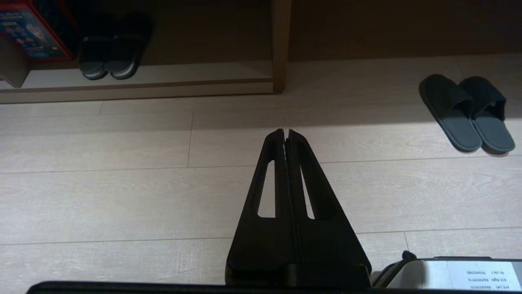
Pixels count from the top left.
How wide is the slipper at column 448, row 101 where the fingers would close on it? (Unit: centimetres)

around 12.0 centimetres

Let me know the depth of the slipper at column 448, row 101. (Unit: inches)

around 31.2 inches

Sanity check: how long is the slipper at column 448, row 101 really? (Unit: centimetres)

around 26.7 centimetres

